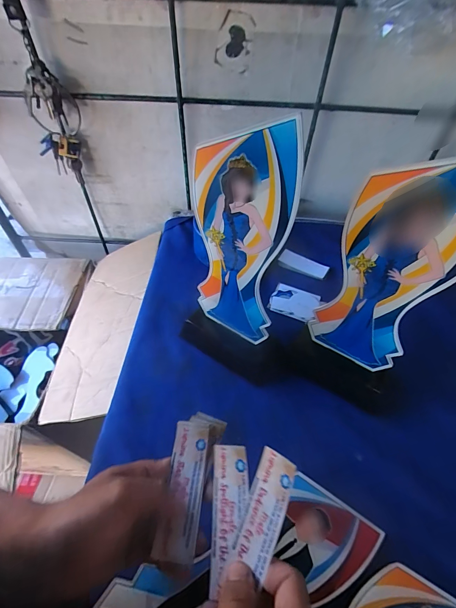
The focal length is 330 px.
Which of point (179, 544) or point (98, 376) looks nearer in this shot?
point (179, 544)

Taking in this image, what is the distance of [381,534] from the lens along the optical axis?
322 mm

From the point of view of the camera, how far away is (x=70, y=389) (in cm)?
51.9

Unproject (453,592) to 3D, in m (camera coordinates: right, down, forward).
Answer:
(0.204, 0.261, 0.294)

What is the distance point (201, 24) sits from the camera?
44.7cm

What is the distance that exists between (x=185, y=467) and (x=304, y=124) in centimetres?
51.9

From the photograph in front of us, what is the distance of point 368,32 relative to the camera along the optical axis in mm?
423

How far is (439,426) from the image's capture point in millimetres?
378

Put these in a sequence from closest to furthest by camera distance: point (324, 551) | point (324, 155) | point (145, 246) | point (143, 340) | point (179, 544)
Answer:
1. point (179, 544)
2. point (324, 551)
3. point (143, 340)
4. point (324, 155)
5. point (145, 246)

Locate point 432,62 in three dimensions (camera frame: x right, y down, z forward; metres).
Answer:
(0.286, -0.338, 0.456)

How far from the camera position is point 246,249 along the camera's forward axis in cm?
31.3

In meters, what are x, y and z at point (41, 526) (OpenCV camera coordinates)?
(-0.131, 0.156, 0.228)

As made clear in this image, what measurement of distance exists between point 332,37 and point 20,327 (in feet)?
2.27

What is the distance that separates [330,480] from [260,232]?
0.28 metres

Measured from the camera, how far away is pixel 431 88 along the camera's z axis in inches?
19.39

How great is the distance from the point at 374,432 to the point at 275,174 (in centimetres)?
31.5

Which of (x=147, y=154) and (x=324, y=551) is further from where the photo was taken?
(x=147, y=154)

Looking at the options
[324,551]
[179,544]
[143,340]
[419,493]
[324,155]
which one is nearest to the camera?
[179,544]

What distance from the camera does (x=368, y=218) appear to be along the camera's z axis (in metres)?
0.27

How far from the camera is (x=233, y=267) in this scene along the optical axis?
0.34 meters

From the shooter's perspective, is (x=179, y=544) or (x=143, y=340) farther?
(x=143, y=340)

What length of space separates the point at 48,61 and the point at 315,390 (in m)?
0.62

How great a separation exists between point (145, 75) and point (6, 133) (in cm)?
28.3
